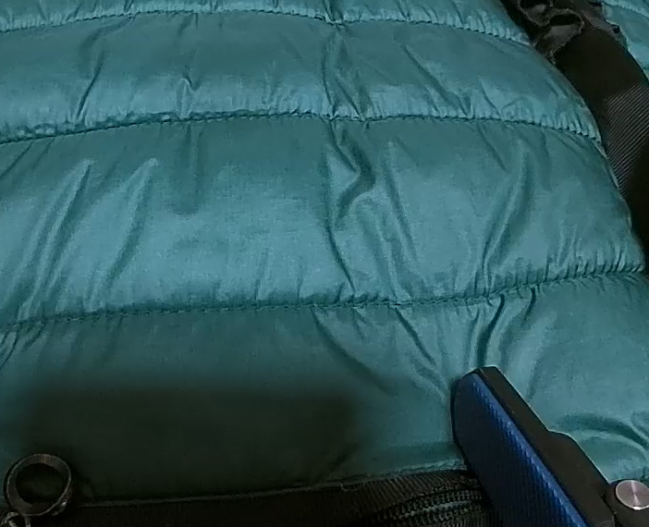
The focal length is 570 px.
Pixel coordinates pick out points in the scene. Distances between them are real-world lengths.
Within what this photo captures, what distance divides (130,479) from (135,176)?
62mm

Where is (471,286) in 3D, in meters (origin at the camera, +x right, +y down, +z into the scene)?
(0.032, 0.005, 0.122)

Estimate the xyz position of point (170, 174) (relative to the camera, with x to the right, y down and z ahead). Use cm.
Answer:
(-3.2, -1.9, 11.7)

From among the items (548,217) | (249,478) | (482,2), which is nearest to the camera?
(249,478)

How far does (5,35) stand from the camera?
13.3 cm

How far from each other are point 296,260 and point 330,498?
47mm

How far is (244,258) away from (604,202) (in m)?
0.102

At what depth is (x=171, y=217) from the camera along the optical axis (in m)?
0.112

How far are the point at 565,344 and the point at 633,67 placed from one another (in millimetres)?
118

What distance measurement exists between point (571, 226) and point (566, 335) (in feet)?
0.103

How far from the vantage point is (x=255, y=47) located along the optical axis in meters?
0.143

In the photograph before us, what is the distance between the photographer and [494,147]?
143 millimetres

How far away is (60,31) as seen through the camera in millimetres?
135

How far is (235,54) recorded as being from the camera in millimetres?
140

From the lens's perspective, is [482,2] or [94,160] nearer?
[94,160]

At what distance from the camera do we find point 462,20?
7.03 inches

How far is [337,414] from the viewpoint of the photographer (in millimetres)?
102

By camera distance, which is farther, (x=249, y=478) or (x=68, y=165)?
(x=68, y=165)

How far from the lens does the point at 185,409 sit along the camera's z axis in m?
0.096

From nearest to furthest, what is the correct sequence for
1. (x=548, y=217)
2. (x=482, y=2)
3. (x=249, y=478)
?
1. (x=249, y=478)
2. (x=548, y=217)
3. (x=482, y=2)

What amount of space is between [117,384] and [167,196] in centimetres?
4.1

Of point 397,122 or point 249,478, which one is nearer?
point 249,478

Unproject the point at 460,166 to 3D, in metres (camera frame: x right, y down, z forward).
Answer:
(0.034, -0.023, 0.136)
